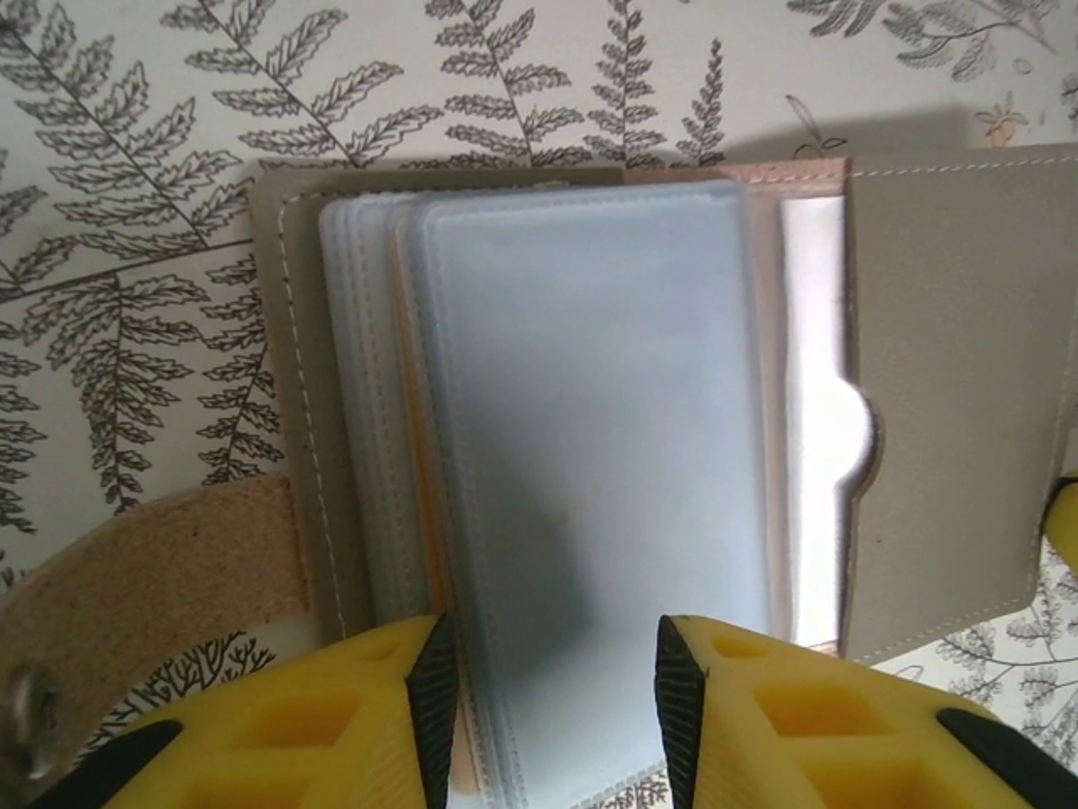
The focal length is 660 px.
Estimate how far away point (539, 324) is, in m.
0.09
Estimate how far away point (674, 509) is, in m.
0.11
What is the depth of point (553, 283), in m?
0.09
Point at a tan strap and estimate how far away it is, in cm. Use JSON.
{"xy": [196, 565], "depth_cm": 8.9}
